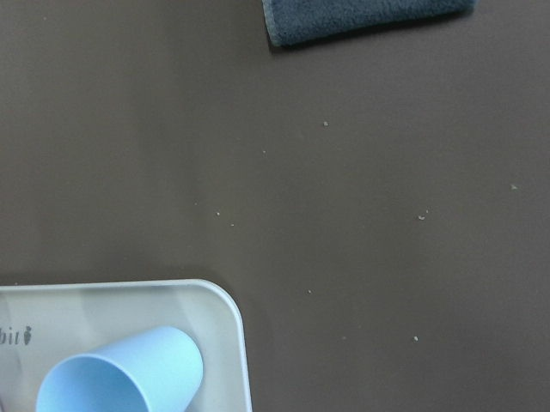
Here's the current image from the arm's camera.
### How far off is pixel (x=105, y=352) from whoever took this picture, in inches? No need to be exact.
Roughly 9 inches.

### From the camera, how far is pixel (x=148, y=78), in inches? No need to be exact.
Depth: 11 inches.

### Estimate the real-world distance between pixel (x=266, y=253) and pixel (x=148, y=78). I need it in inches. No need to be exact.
It's about 6 inches.

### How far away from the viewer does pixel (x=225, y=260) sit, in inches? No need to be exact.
Close to 11 inches.

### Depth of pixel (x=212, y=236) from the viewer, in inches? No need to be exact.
About 11 inches from the camera.

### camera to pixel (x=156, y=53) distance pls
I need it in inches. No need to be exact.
Depth: 11 inches.

